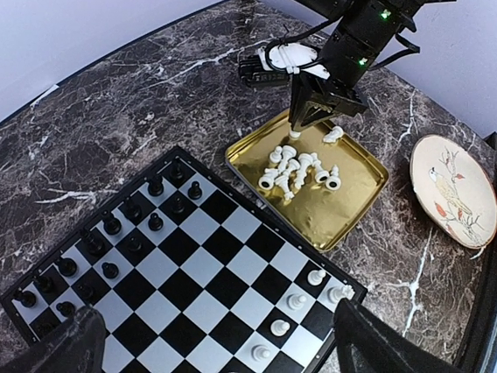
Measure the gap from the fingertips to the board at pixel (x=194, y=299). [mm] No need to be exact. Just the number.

189

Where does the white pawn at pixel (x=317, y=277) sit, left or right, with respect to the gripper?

right

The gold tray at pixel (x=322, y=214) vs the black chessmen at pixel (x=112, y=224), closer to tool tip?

black chessmen

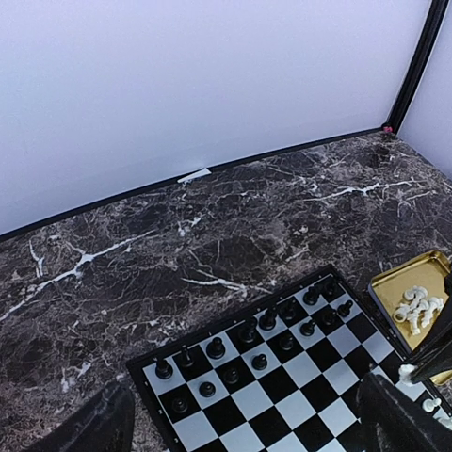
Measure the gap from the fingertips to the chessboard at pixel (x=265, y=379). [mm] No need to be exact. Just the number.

232

